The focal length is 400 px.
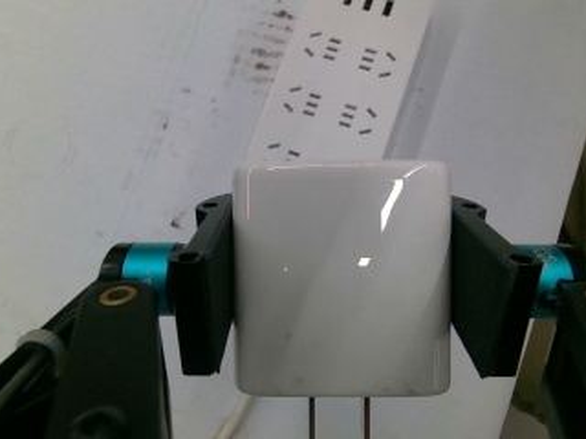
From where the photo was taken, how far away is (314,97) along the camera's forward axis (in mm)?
266

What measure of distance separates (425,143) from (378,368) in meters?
0.229

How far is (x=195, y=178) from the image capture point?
0.295 metres

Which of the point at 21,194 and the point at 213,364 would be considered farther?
the point at 21,194

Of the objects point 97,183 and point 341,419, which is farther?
point 97,183

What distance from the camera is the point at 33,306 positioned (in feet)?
0.962

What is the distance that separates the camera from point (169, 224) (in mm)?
293

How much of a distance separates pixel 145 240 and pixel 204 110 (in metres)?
0.106

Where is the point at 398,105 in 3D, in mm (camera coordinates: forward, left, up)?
(261, -70, 76)

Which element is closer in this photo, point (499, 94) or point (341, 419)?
point (341, 419)

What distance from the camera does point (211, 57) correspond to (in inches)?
12.09

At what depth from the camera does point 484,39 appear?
0.954 ft

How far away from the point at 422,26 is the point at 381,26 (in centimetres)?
2.7

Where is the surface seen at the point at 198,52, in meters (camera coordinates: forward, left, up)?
(0.309, 0.073, 0.130)

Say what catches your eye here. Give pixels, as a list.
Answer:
- glossy white charger block [341, 275]

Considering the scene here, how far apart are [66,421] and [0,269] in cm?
31.9

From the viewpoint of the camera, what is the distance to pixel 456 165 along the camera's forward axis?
0.919 ft

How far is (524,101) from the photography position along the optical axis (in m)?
0.282
